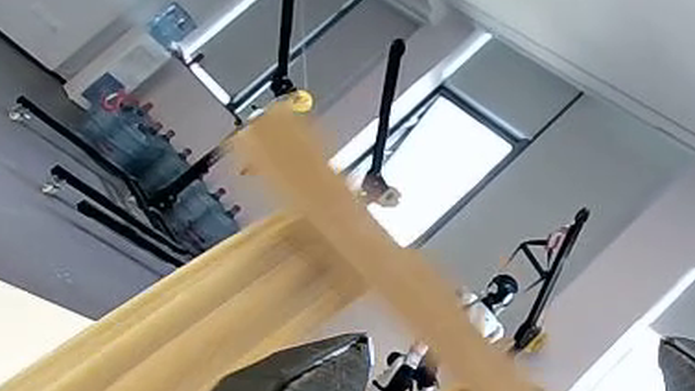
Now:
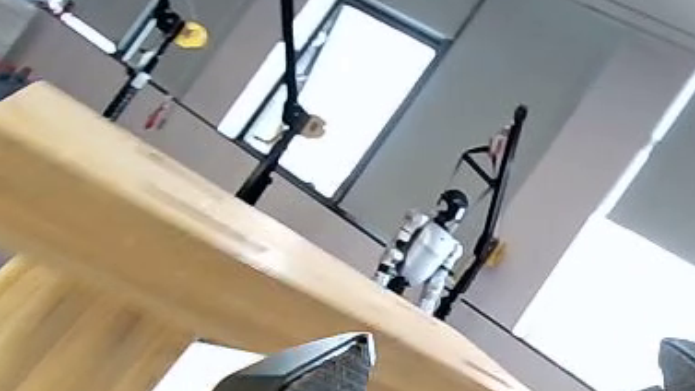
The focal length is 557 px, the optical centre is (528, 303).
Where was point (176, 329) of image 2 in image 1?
out of view
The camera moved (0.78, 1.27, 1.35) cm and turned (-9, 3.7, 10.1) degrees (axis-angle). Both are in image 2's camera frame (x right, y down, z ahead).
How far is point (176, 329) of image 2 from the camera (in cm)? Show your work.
Match in image 1: out of view, so can't triangulate
Estimated depth ≈ 12.6 cm
